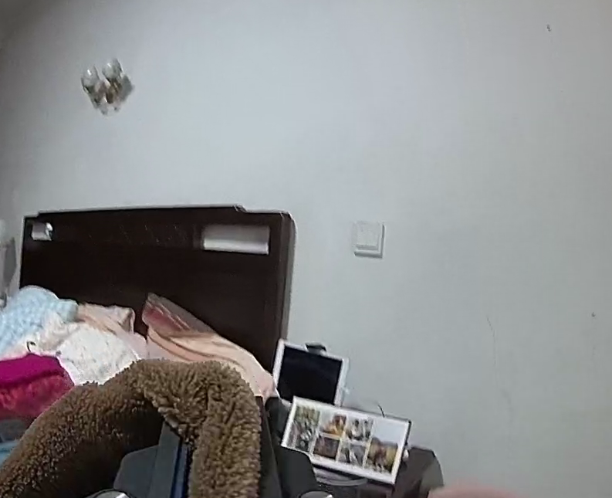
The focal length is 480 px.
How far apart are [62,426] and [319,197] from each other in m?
1.361

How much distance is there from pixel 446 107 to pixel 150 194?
1181 mm

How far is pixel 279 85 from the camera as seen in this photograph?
1564 millimetres

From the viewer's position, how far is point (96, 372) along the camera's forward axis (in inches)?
51.87

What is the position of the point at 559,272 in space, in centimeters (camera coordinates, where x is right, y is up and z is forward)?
(64.2, -4.5, 107.5)

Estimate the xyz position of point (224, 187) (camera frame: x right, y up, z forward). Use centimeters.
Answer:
(-28.1, 21.6, 163.7)

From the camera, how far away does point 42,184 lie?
2342 millimetres

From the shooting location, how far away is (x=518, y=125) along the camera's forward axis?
45.76 inches

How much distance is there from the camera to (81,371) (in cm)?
128.8

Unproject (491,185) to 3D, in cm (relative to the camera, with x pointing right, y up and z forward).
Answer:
(49.5, 17.0, 118.7)

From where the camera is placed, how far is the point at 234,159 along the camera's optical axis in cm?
162.9

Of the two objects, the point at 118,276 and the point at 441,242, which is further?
the point at 118,276

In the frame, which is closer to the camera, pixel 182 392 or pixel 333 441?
pixel 182 392

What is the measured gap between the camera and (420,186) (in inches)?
50.66

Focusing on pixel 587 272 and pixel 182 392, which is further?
pixel 587 272

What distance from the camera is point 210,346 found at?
1.373m

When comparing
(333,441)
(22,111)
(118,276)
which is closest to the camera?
(333,441)

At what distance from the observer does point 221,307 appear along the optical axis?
1.525m

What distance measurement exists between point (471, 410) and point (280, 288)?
0.661 m

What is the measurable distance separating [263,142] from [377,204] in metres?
0.470

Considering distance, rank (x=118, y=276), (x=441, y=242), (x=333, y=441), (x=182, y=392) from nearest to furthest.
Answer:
(x=182, y=392)
(x=333, y=441)
(x=441, y=242)
(x=118, y=276)

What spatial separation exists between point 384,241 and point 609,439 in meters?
0.817

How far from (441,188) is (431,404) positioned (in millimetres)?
569
